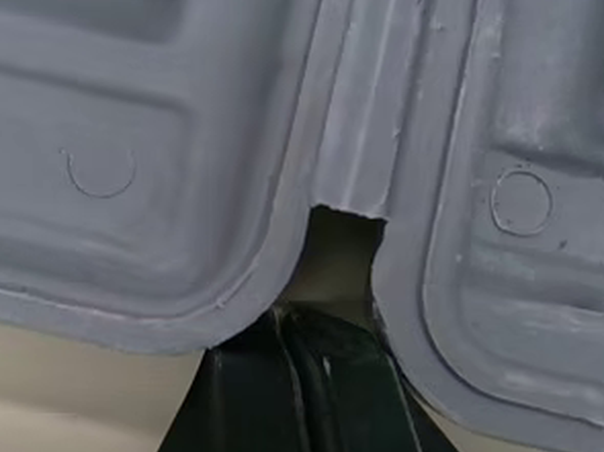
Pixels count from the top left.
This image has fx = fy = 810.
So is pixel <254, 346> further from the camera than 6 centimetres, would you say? yes
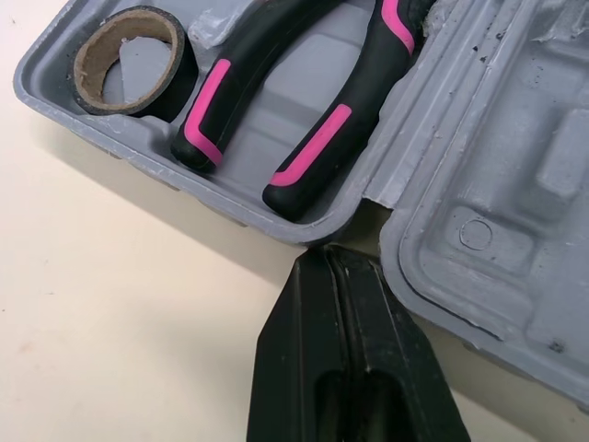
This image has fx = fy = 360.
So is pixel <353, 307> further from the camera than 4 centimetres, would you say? yes
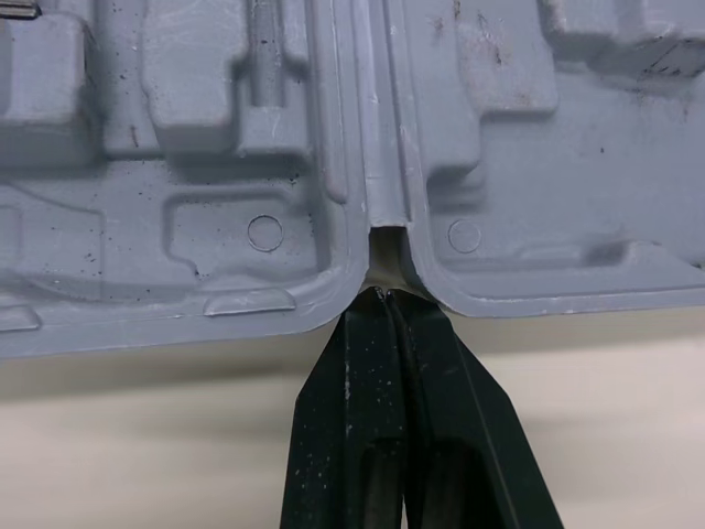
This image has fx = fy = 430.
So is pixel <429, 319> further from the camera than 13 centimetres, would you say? no
